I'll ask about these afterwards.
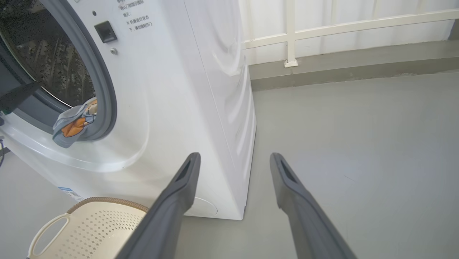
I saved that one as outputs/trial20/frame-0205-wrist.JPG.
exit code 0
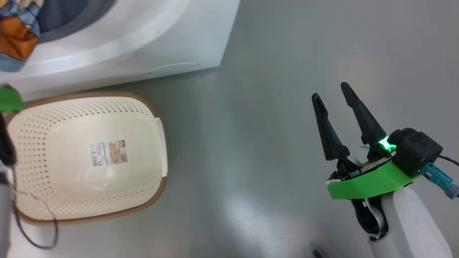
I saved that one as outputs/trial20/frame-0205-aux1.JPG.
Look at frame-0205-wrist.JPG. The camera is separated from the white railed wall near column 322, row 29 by 32.0 inches.
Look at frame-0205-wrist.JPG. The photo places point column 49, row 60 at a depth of 17.9 inches.
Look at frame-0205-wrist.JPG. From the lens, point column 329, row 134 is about 23.2 inches away.
